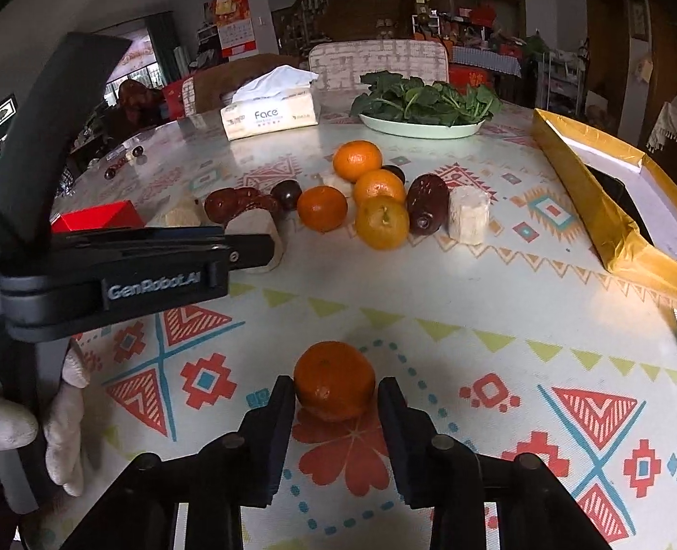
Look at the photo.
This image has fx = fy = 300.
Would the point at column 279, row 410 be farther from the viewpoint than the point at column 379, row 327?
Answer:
nope
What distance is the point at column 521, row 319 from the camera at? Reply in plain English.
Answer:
Estimated at 14.2 cm.
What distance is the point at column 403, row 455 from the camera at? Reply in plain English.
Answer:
6.6 cm, roughly.
